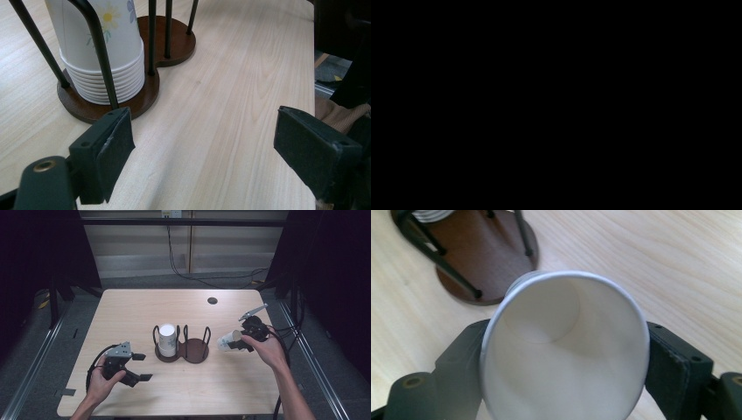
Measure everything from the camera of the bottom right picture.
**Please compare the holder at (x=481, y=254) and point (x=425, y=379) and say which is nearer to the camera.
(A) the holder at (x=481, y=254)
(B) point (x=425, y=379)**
B

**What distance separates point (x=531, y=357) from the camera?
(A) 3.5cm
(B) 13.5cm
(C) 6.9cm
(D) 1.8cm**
B

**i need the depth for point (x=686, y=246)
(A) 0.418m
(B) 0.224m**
B

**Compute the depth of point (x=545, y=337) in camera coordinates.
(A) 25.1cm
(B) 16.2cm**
B

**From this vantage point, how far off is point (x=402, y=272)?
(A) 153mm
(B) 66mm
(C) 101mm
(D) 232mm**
D

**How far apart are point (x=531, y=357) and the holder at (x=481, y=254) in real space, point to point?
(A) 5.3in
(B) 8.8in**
A

